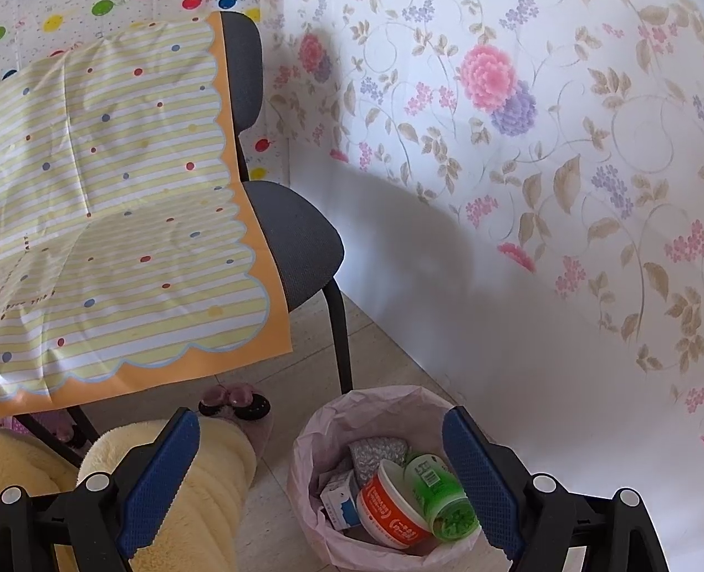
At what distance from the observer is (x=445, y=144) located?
0.555 metres

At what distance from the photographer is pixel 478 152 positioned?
0.509 m

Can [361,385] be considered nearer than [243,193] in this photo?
No

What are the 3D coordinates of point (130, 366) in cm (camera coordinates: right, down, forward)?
(-22.4, 7.8, 28.8)

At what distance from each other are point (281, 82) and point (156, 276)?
76.4 centimetres

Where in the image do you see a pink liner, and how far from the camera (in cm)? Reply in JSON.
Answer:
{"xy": [315, 442], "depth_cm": 43.2}

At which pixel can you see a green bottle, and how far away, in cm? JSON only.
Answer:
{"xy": [439, 491], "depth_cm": 35.2}

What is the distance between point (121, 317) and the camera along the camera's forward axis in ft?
0.987

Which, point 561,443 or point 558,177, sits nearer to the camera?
point 558,177

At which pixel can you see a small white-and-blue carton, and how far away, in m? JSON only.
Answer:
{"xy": [337, 500], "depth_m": 0.405}

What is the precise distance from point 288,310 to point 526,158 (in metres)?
0.409

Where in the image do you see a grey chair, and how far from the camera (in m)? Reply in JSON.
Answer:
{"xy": [292, 231], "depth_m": 0.425}

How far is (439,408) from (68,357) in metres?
0.490

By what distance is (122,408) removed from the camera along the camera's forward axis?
661 mm

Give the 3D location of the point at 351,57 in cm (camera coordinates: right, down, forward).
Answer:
(1.1, -50.4, 63.1)

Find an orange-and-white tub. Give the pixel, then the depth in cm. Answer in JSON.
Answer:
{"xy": [390, 507], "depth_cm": 36.5}

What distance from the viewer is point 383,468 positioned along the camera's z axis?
41.3 cm

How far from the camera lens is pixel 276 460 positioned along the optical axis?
64.0 centimetres

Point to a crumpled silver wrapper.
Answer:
(376, 452)

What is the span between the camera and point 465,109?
1.614ft

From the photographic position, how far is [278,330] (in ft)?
1.157

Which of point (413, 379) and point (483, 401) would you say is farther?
point (413, 379)

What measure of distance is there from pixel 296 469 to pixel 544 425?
49.5 cm
